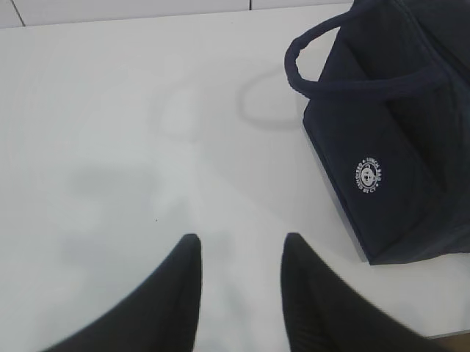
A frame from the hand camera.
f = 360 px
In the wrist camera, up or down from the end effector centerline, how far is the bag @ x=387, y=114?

Up by 0.6 cm.

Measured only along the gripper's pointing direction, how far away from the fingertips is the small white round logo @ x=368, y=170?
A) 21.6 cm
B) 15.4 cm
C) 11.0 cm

A

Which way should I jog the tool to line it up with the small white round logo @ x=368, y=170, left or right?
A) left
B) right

B

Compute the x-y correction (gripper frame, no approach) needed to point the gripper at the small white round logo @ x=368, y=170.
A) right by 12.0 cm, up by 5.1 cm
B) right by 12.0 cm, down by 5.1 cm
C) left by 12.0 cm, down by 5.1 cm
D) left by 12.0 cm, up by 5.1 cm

B

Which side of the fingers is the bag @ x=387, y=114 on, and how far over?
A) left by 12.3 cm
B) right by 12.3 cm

B

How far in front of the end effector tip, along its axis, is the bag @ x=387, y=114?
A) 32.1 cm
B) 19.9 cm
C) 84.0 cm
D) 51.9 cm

B

